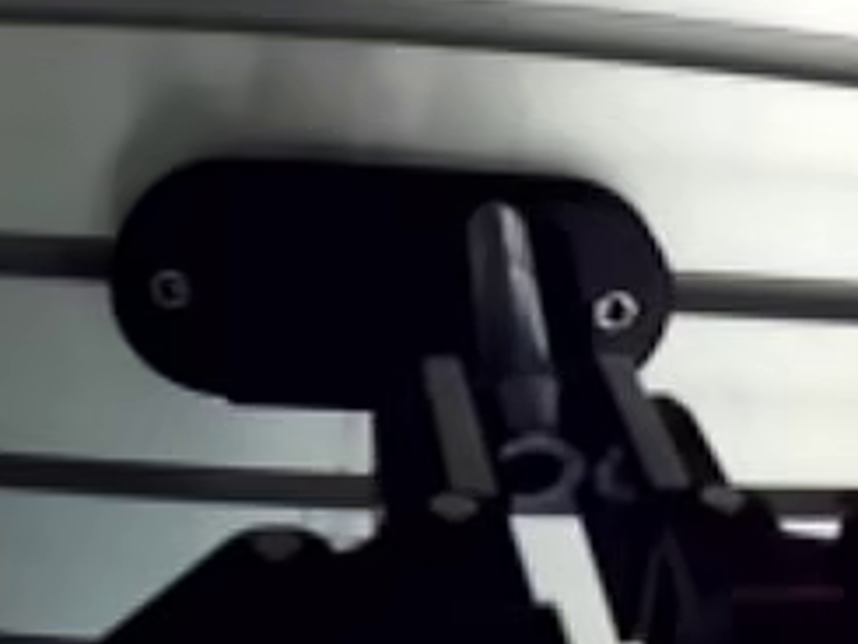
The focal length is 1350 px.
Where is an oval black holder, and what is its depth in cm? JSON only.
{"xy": [285, 260], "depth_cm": 23.8}
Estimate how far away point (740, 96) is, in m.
0.24
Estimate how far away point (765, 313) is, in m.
0.26
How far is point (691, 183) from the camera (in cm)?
24.6
